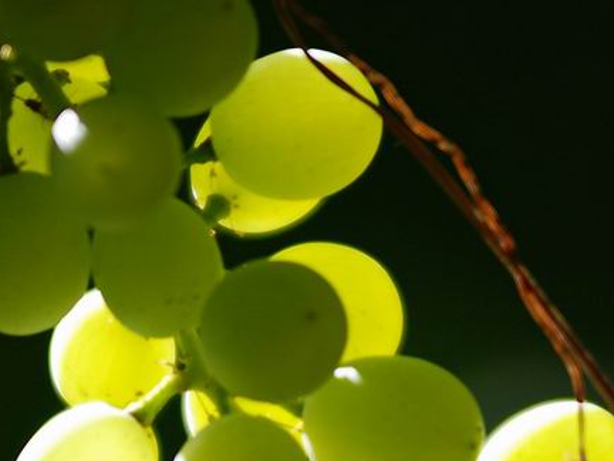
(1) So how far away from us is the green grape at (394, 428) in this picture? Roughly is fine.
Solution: Around 25cm.
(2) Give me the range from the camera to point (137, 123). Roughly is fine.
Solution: Roughly 24cm from the viewpoint.
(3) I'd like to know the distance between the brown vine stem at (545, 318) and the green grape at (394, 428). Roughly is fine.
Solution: Around 2cm, point to point.
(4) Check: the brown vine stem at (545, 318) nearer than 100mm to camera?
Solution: no
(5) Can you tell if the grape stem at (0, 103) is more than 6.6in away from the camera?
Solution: yes
